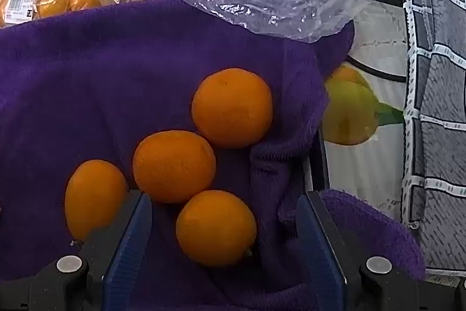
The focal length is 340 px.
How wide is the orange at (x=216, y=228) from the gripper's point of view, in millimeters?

33 millimeters

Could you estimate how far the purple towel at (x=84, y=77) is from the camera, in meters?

0.242 meters

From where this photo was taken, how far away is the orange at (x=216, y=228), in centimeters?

13.3 centimeters

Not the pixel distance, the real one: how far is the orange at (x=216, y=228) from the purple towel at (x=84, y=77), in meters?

0.165 meters

